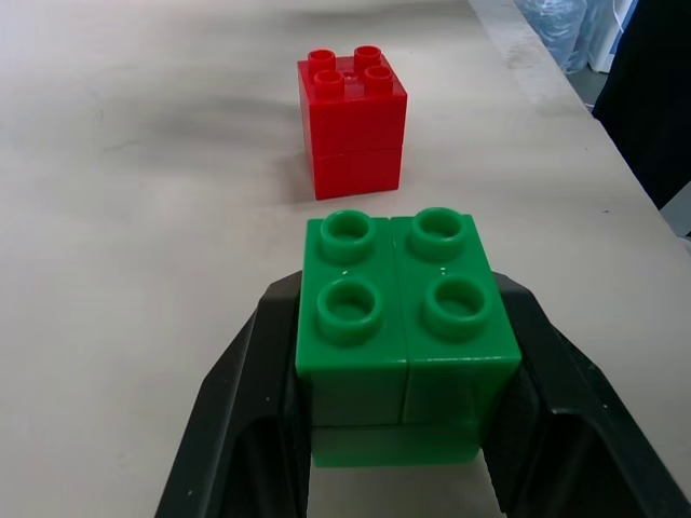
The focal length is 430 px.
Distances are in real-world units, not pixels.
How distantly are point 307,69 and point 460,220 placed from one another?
0.306ft

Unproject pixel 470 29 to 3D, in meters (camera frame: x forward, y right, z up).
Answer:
(0.253, 0.074, 0.138)

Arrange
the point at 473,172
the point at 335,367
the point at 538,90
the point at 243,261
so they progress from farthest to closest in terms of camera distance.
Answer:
the point at 538,90, the point at 473,172, the point at 243,261, the point at 335,367

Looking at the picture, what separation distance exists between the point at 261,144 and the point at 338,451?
132mm

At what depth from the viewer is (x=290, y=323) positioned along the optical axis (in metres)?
0.072

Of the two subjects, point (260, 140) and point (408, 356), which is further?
point (260, 140)

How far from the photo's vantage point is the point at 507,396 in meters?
0.066

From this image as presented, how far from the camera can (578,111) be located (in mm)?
193

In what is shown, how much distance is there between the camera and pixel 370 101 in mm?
129

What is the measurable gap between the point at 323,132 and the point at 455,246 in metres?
0.075

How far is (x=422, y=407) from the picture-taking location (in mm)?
68

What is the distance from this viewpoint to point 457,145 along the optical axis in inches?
6.84

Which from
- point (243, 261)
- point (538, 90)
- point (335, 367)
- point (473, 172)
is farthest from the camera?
point (538, 90)

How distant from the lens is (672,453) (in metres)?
0.086

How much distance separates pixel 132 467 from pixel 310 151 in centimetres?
10.5

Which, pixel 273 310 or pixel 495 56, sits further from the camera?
pixel 495 56

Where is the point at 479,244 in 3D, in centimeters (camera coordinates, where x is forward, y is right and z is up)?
(7.8, 2.4, 0.3)

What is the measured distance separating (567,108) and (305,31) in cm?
15.2

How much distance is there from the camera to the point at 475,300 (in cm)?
6.7

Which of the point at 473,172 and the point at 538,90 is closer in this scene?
the point at 473,172

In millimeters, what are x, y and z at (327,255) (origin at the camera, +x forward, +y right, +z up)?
(76, -3, 1)

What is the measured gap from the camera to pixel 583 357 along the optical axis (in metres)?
0.064
